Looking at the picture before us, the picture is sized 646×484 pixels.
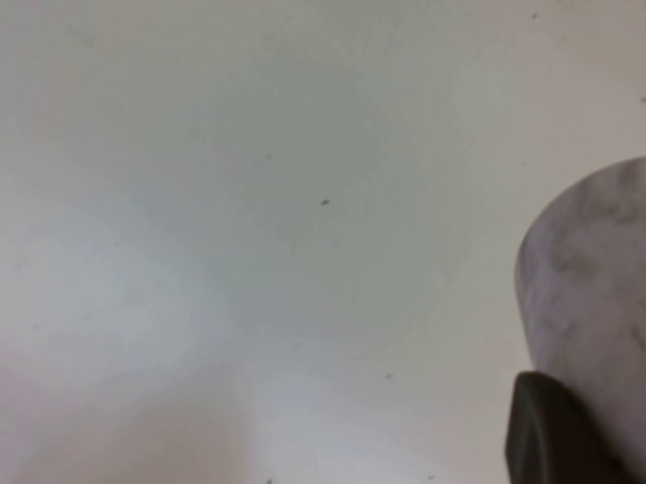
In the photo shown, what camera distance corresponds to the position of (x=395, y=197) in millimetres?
242

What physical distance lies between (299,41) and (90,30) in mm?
75

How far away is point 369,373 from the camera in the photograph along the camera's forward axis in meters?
0.275

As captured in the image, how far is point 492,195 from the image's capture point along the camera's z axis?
0.788 feet

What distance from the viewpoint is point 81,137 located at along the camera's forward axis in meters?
0.236

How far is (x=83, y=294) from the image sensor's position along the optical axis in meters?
0.262

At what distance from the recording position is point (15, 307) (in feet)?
0.871

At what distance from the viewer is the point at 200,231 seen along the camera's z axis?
0.819ft

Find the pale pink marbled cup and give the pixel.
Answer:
(590, 272)

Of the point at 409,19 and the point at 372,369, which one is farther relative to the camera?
the point at 372,369

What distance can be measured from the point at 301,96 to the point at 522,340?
0.140 m

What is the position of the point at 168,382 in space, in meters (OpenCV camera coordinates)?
(-0.070, 0.058, 0.279)

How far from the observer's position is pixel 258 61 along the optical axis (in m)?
0.224

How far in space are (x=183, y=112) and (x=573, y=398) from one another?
177mm

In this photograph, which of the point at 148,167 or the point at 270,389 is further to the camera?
the point at 270,389

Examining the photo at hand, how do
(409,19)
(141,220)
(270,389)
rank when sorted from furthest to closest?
(270,389) > (141,220) > (409,19)

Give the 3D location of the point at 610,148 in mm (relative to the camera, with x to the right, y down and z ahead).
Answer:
(108, -40, 231)

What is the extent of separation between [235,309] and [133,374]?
59mm
